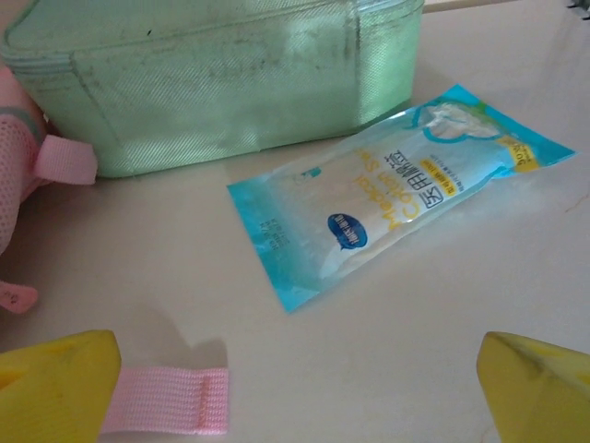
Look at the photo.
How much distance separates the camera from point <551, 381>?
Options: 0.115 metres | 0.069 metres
0.069 metres
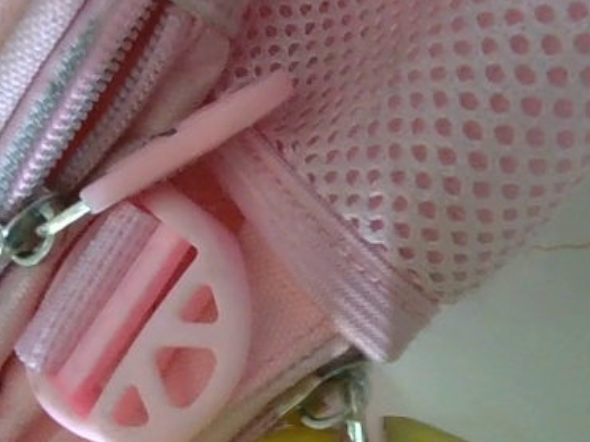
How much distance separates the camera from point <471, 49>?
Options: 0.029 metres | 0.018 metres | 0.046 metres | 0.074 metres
0.074 metres
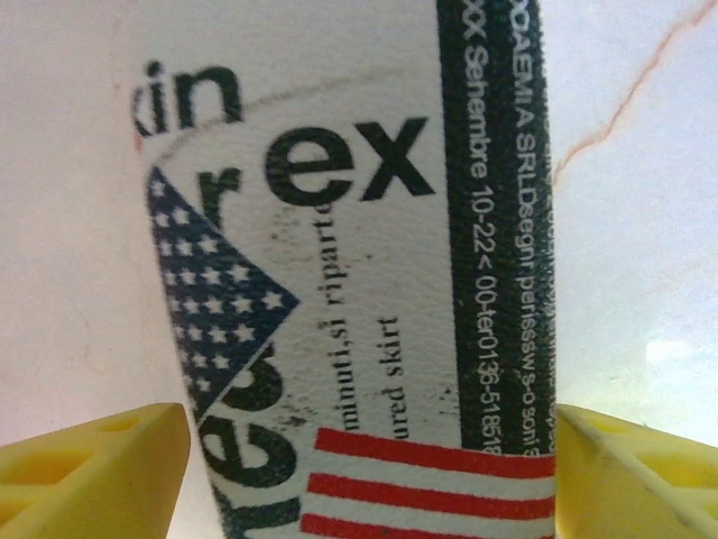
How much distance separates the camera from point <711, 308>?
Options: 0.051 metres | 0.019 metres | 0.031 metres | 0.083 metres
0.083 metres
